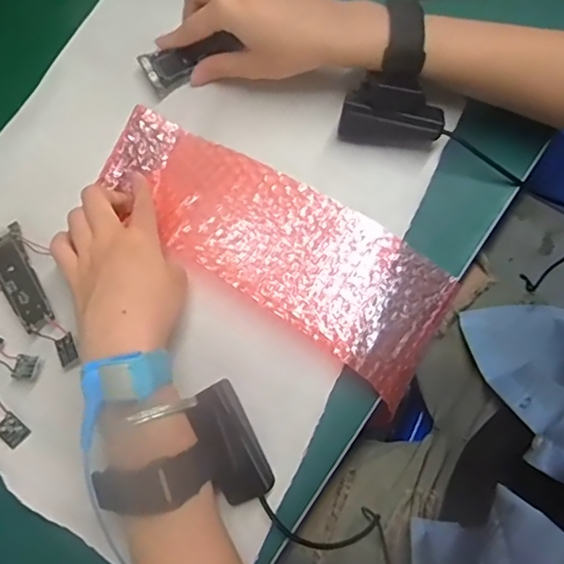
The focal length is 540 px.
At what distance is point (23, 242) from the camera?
1.268 feet

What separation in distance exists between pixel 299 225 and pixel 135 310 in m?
0.135

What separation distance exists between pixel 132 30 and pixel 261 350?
0.272m

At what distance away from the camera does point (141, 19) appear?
1.396 ft

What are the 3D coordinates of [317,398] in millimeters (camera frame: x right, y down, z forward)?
(24, 76, 355)

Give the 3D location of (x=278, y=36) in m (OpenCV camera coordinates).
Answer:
(-0.003, -0.167, 0.369)

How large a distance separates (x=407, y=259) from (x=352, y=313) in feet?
0.190

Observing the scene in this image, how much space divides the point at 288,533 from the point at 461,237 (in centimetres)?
23.1

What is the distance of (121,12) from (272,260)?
0.243 m

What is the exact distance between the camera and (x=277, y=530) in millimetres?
331

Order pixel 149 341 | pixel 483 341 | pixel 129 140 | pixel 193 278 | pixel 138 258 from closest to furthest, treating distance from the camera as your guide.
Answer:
pixel 149 341
pixel 138 258
pixel 193 278
pixel 129 140
pixel 483 341

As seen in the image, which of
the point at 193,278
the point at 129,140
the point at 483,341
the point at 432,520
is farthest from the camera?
the point at 483,341

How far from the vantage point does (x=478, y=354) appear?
1.882ft

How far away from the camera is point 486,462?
0.527 metres

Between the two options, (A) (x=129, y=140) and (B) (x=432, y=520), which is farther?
(B) (x=432, y=520)

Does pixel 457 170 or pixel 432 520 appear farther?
pixel 432 520

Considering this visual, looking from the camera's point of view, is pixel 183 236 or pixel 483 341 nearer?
pixel 183 236

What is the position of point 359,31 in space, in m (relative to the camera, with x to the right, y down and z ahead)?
(0.051, -0.166, 0.359)

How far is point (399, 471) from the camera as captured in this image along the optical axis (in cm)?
58.3

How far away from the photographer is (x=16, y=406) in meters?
0.359

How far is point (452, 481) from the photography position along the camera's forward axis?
1.737 feet

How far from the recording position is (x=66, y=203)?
0.398 meters

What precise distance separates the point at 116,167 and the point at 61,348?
13.6cm
